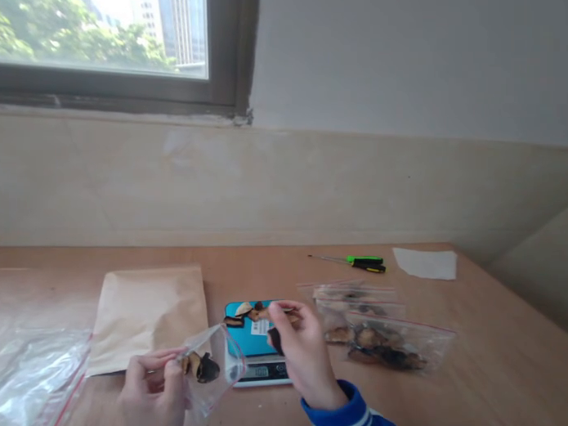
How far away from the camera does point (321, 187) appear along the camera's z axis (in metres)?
0.615

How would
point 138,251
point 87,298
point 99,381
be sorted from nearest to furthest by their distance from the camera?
point 99,381, point 87,298, point 138,251

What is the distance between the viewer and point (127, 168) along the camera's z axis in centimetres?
49.8

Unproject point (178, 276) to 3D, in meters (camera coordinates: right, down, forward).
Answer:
(-0.208, 0.165, 0.474)

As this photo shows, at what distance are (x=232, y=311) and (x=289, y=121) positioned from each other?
1.547 ft

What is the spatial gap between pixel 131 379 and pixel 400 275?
0.615 meters

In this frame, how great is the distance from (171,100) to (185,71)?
0.058 metres

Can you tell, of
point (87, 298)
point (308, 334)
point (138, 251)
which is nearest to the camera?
point (308, 334)

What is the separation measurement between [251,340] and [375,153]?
0.540 m

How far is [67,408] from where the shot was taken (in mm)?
267

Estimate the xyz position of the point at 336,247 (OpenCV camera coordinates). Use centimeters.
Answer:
(14.2, 12.9, 72.7)

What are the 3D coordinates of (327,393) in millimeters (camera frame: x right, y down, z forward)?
(43, 231, 226)

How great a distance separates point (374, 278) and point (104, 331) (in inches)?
22.35

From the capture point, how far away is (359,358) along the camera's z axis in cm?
40.6

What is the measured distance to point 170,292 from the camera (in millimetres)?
430

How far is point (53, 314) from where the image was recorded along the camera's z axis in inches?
15.70

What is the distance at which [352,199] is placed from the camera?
2.150 ft

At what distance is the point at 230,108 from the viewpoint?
0.483 metres

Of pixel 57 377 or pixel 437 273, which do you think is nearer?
pixel 57 377

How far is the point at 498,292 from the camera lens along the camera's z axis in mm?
634

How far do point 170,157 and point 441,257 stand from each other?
0.744 meters

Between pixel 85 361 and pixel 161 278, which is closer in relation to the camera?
pixel 85 361

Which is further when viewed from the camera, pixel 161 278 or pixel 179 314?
pixel 161 278
